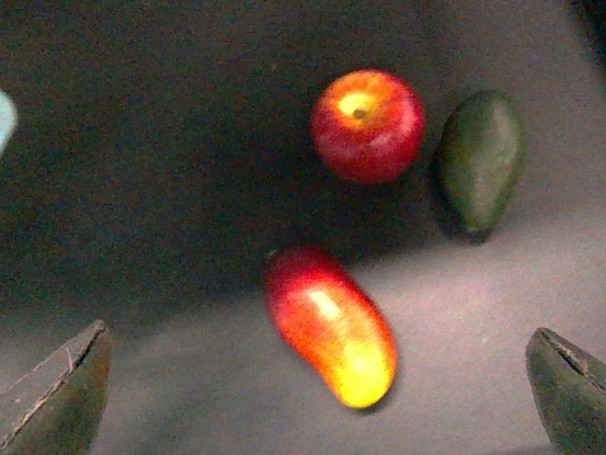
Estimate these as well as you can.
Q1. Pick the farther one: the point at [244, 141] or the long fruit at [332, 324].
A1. the point at [244, 141]

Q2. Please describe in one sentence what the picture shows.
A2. The picture shows a red apple, a dark green fruit and an elongated red and yellow fruit resting on a dark surface, with two gripper fingers visible at the lower corners.

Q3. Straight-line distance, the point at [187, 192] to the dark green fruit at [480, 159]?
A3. about 23.8cm

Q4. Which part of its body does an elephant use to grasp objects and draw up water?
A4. Its trunk

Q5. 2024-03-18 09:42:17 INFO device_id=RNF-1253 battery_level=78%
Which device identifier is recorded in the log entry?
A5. RNF-1253

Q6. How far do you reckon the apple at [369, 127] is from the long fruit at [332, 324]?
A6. about 13.5cm

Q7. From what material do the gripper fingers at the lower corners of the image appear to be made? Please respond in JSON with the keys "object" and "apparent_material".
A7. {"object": "gripper fingers", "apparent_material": "dark, rough-textured material, possibly plastic or rubber"}

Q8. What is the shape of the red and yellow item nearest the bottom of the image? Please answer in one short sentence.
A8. It is elongated with rounded ends.

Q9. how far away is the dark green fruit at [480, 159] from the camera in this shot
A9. about 34.3cm

